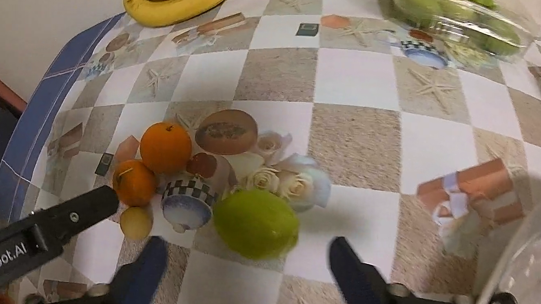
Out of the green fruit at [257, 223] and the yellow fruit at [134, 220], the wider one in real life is the green fruit.
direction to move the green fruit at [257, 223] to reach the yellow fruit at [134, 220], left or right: left
